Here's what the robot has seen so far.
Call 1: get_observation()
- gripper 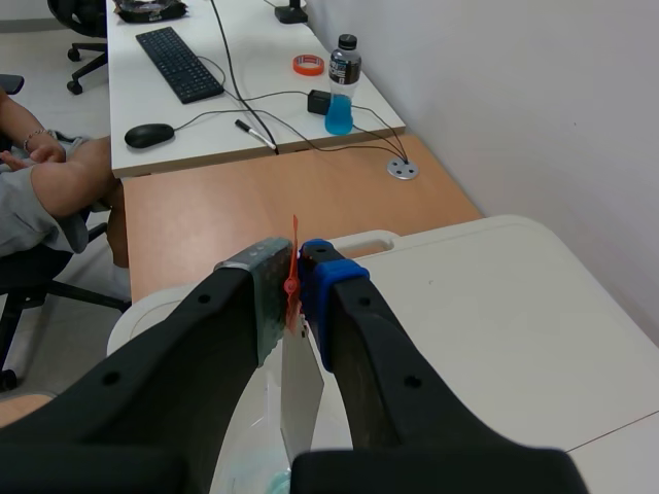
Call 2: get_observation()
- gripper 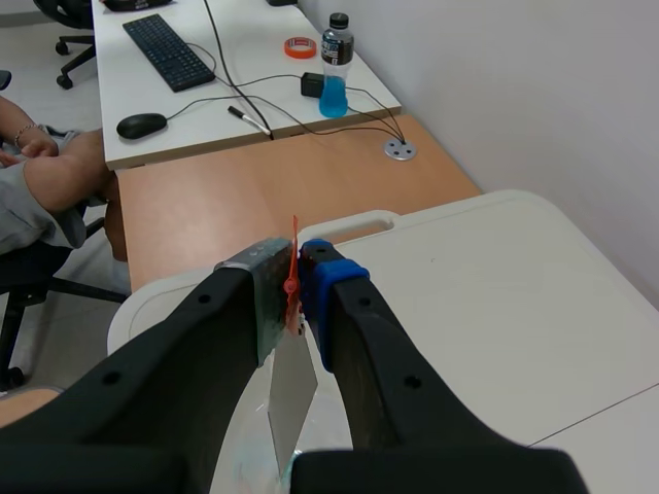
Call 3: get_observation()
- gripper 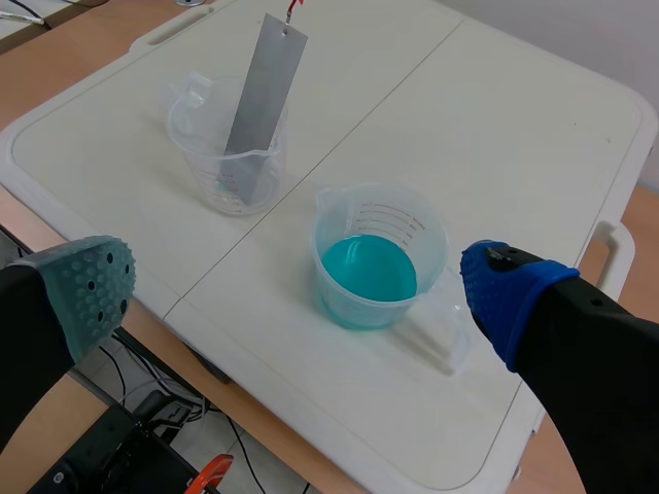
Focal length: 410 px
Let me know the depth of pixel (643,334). 6.2 cm.
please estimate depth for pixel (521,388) 32.4 cm.
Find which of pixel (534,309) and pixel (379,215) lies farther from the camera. Pixel (379,215).
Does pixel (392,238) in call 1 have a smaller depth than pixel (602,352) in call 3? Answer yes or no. No.
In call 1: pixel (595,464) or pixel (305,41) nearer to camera Pixel (595,464).
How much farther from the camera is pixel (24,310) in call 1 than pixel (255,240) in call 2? 65.8 cm.
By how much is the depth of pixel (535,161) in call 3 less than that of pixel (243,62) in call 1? 70.1 cm.
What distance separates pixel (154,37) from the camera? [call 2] 110.7 cm.
